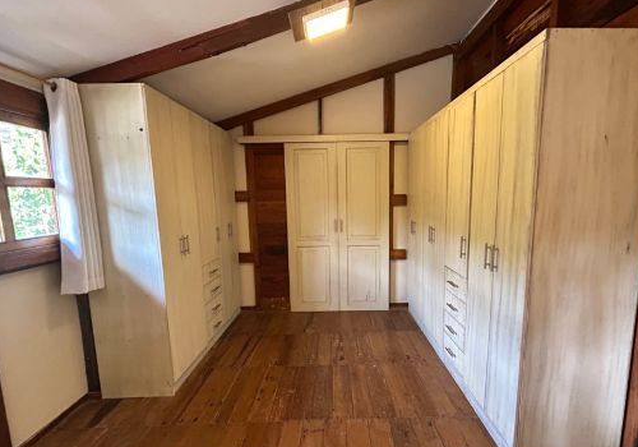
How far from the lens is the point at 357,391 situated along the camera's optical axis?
7.13 feet

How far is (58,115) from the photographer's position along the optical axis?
2010 millimetres

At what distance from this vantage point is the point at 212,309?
2.99 metres

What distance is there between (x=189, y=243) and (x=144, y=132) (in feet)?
2.99

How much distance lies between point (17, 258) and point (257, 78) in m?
2.17

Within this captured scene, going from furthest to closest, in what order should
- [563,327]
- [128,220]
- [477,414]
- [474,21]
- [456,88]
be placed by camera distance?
1. [456,88]
2. [474,21]
3. [128,220]
4. [477,414]
5. [563,327]

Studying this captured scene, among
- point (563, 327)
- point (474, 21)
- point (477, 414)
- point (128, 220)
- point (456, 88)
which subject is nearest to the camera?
point (563, 327)

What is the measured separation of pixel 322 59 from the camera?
9.08ft

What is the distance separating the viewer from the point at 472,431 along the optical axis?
68.3 inches

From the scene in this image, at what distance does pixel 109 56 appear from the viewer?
6.59ft

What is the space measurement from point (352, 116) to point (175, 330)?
2895 millimetres

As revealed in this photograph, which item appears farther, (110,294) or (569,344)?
(110,294)

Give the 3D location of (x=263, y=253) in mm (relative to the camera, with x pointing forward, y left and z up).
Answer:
(3874, 690, -397)

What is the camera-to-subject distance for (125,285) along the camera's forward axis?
2.22 metres

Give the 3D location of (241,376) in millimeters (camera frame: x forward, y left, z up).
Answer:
(2461, 625, -1270)

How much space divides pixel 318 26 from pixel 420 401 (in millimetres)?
2624

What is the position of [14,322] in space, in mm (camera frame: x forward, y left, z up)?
(1838, 1754, -581)

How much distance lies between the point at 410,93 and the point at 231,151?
7.39 ft

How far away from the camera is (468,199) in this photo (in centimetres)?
196

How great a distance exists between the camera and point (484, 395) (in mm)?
1740

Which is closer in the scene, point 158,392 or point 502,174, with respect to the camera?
point 502,174

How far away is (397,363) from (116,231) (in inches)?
95.3
